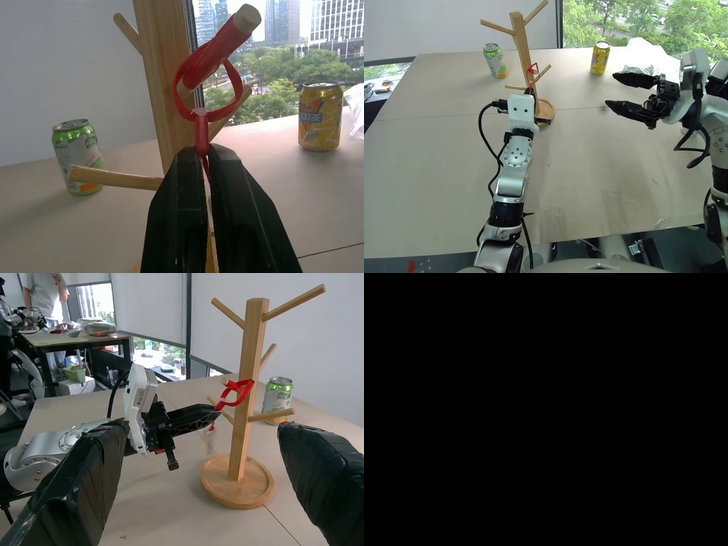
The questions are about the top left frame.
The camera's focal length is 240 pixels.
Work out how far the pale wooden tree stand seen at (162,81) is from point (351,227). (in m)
Between the pale wooden tree stand seen at (162,81) and point (351,227), the distance is 0.256 m.
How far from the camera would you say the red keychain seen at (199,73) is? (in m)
Relative to the camera, the red keychain seen at (199,73) sits at a depth of 0.119 m.
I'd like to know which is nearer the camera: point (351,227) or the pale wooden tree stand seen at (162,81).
In this photo, of point (351,227) and the pale wooden tree stand seen at (162,81), the one closer to the camera is the pale wooden tree stand seen at (162,81).
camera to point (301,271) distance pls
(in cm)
The distance from the camera to point (301,271) is 5.4 cm.
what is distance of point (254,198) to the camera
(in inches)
Measured from the camera, point (254,198) is 2.6 in away.
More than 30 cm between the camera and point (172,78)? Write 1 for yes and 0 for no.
0
